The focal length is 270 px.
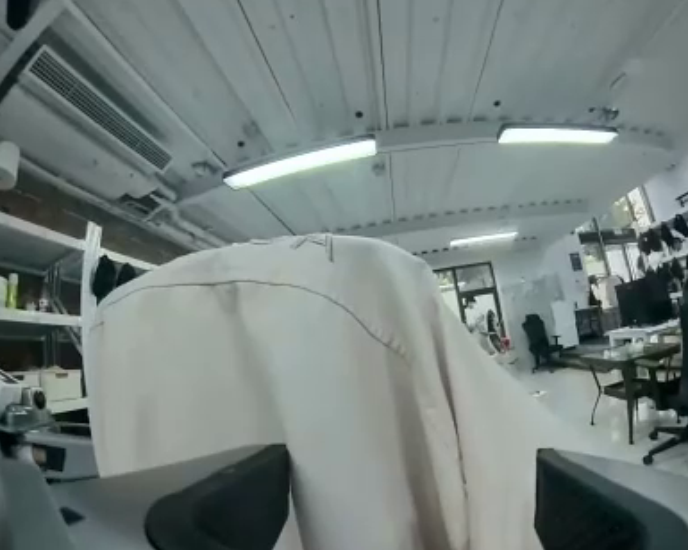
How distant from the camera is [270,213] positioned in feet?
11.81

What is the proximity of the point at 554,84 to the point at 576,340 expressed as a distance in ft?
13.34

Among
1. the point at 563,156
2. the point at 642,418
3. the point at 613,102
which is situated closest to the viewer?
the point at 642,418

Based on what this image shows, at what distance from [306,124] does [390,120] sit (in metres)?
0.70

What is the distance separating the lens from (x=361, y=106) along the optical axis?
2066mm

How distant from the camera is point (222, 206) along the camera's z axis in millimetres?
3266

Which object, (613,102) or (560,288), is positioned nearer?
(613,102)

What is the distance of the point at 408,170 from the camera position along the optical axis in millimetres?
2946

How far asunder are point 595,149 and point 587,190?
4.045 ft

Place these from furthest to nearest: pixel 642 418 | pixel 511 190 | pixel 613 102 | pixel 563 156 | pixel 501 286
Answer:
1. pixel 501 286
2. pixel 511 190
3. pixel 563 156
4. pixel 613 102
5. pixel 642 418

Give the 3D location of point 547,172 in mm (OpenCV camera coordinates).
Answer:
(2546, -1457, 2833)

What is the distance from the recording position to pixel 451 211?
394.0 centimetres

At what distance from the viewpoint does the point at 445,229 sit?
13.390ft

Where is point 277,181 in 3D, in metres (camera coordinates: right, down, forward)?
(-0.724, -1.005, 2.952)

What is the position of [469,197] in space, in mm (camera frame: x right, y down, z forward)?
(1711, -1151, 3528)

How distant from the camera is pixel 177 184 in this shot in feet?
8.87

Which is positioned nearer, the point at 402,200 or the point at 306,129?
the point at 306,129

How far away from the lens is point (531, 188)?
10.642 feet

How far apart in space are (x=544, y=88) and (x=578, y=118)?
0.67m

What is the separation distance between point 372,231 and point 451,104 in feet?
7.90

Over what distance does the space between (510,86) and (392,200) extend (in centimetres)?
202.7

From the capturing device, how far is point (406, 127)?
2.29 meters

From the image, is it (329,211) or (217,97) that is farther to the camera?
(329,211)
